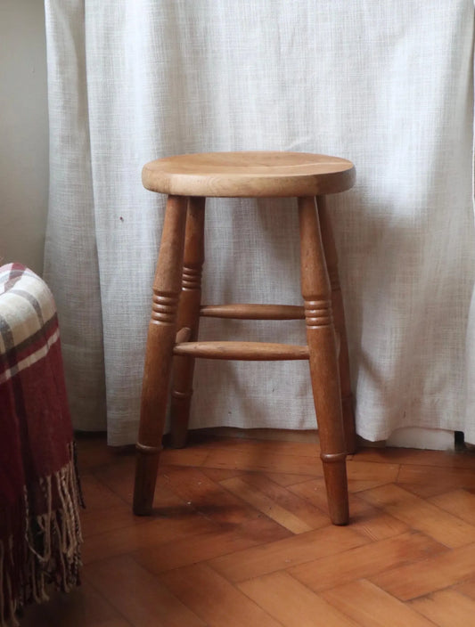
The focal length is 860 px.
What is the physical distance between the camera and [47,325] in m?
0.91

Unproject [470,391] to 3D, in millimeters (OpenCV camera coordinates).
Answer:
(363, 122, 1341)

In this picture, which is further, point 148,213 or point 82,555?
point 148,213

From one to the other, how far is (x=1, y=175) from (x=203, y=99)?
0.36 m

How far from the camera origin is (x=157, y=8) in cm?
127

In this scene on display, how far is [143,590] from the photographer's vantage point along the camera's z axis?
1.04 m

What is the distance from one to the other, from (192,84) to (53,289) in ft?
1.35

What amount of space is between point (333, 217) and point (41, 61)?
0.54 m

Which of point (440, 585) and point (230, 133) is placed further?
point (230, 133)

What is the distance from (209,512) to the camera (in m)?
1.23

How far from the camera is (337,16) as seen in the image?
127cm

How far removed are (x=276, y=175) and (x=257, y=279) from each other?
35 centimetres

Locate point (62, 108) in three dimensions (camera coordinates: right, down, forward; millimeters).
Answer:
(-274, -322, 1347)

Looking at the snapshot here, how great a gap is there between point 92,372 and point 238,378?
0.82 ft

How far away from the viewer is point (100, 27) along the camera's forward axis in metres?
1.31

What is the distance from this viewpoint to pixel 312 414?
1443 millimetres

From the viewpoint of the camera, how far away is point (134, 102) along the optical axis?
4.35 ft

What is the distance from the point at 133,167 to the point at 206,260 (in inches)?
7.5

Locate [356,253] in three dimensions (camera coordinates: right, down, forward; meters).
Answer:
(0.19, -0.10, 1.36)

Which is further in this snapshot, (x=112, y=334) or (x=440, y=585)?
(x=112, y=334)

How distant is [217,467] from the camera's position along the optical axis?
1377 millimetres
